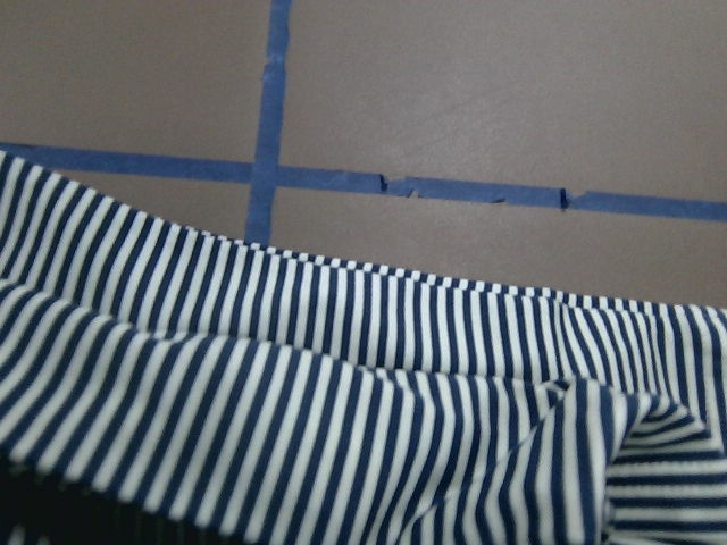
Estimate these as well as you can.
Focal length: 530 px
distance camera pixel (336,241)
about 205 millimeters
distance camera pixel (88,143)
about 209 millimeters
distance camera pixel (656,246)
about 223 millimeters
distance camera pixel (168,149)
about 213 millimeters
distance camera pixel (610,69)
about 263 millimeters
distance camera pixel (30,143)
about 205 millimeters
